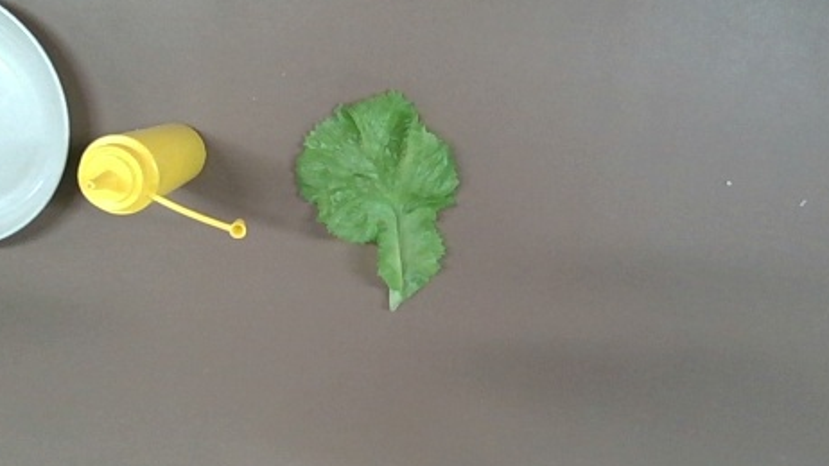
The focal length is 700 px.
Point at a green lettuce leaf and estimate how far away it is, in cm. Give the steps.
Pixel: (379, 178)
Edge pixels: (330, 116), (442, 256)
Size in the image = √((442 − 330)² + (256 − 116)²) = 179 px
Physical size ≈ 14.0 cm
Depth = focal length × physical size / size in the image = 700 × 14.0 / 179 = 54.7 cm
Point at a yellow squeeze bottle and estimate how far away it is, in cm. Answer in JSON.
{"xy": [128, 172], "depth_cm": 39.9}
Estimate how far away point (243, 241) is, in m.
0.562
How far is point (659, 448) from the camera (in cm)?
60.9
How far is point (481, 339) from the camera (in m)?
0.583
